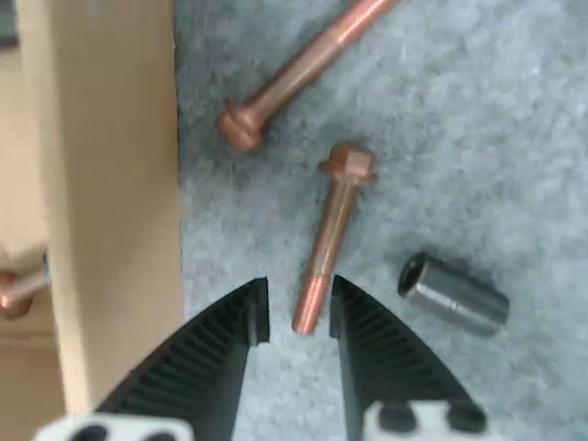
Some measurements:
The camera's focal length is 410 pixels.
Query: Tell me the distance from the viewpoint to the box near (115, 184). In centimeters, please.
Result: 11.3
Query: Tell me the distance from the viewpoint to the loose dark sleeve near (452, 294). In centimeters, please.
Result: 14.2
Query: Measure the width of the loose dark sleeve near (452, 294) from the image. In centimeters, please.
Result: 1.7
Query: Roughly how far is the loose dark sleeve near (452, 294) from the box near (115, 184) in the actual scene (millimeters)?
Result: 112
